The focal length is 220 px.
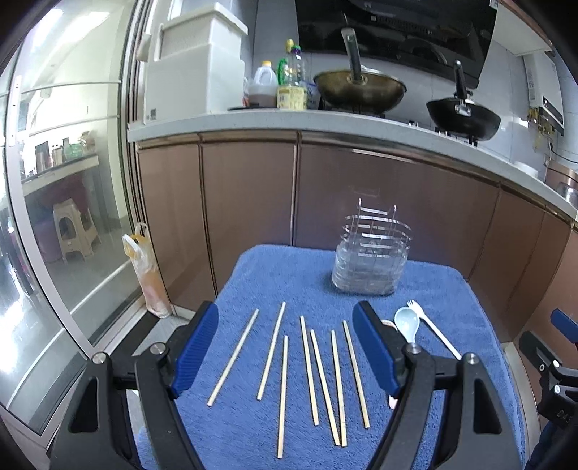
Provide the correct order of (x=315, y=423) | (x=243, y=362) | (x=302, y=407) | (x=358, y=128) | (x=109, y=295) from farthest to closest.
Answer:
(x=109, y=295), (x=358, y=128), (x=243, y=362), (x=302, y=407), (x=315, y=423)

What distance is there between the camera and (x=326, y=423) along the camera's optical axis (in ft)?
0.666

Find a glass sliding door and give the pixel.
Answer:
[65,216]

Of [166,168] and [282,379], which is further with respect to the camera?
[166,168]

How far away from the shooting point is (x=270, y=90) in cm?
65.0

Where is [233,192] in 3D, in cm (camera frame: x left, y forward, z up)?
(13.9, 55.8, 13.4)

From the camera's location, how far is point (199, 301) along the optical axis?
2.613 ft

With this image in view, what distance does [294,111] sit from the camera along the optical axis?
428 mm

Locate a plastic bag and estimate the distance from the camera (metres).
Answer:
(144, 274), 0.773 metres

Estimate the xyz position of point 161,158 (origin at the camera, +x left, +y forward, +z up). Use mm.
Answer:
(372, 551, 253)

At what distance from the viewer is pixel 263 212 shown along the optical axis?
0.568 metres

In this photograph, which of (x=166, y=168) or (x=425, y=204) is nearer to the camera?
(x=425, y=204)

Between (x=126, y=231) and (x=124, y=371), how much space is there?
1026 mm

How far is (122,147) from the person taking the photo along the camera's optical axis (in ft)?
2.214

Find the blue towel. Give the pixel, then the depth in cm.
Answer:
[289, 282], 45.8 cm

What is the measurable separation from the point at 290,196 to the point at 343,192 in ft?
0.422

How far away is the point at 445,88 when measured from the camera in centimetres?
66.9

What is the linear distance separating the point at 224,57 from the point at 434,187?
661 mm

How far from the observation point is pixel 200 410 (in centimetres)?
20.7

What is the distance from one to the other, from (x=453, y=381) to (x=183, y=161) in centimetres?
66.6
